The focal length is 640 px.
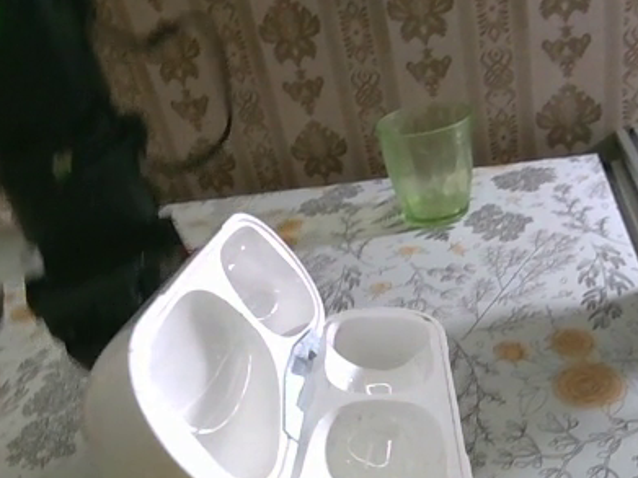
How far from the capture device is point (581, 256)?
1.545ft

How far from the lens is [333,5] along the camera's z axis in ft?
2.232

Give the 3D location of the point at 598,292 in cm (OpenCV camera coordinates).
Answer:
(19.4, 3.7, 42.6)

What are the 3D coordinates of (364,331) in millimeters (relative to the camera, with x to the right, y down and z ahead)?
(7, 13, 89)

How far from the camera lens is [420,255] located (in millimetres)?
531

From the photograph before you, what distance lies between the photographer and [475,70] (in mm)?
675

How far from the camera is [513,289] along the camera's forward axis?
1.491 feet

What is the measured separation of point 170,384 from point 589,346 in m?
0.371

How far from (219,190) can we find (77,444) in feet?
1.471

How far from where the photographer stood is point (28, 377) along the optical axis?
50.3 centimetres

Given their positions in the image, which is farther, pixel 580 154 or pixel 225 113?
pixel 225 113

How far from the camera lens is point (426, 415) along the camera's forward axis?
71 mm

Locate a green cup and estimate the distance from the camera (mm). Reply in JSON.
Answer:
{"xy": [428, 160], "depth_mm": 535}

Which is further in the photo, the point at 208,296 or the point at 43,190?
the point at 43,190

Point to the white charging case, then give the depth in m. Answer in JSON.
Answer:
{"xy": [371, 469], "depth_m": 0.065}

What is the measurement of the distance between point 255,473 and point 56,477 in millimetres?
387

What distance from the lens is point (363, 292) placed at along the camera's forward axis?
0.499 metres

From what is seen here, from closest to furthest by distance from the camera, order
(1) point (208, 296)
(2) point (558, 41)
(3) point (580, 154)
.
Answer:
(1) point (208, 296)
(2) point (558, 41)
(3) point (580, 154)

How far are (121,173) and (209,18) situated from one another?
1.628 feet
